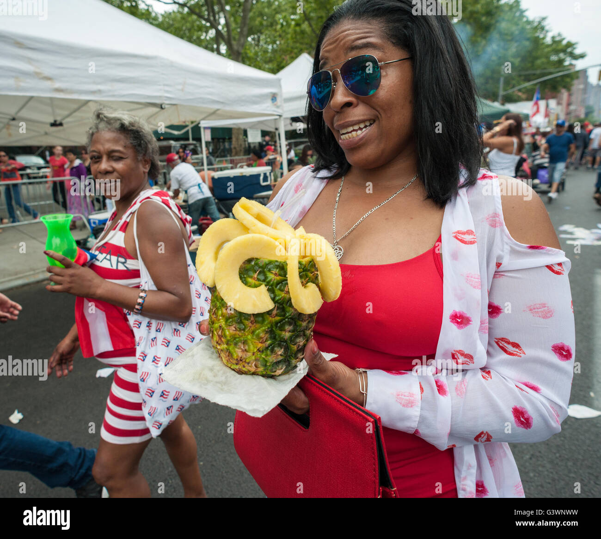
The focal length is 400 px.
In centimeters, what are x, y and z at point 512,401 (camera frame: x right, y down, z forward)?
(62, 39, 116)

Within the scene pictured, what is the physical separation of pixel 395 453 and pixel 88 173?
13864mm

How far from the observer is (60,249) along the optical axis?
2107 millimetres

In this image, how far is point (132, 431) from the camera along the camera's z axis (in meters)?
2.13

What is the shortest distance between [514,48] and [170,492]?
49.1 m

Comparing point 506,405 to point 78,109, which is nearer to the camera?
point 506,405

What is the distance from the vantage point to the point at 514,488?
1365 millimetres

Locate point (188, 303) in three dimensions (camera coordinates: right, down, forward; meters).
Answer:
(-0.63, 0.19, 2.22)

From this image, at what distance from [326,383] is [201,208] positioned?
26.8 feet

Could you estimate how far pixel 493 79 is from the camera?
41.2m

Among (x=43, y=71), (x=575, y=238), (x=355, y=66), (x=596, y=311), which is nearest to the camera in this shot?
(x=355, y=66)

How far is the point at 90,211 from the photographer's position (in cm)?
1097

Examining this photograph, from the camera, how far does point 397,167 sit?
57.3 inches

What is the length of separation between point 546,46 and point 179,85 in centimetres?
5413

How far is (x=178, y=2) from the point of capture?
20.1 metres

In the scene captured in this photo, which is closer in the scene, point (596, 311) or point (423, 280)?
point (423, 280)

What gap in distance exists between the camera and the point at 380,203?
1.46m

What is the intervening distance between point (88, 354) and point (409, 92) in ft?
6.76

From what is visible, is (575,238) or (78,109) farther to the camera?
(575,238)

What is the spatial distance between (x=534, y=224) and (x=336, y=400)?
0.78m

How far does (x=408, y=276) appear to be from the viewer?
4.00 ft

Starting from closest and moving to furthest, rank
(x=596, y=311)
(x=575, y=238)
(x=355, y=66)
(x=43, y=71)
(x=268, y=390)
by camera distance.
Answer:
(x=268, y=390) → (x=355, y=66) → (x=43, y=71) → (x=596, y=311) → (x=575, y=238)

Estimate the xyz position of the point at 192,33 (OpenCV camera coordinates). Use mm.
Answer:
(-7024, -15403, 25797)
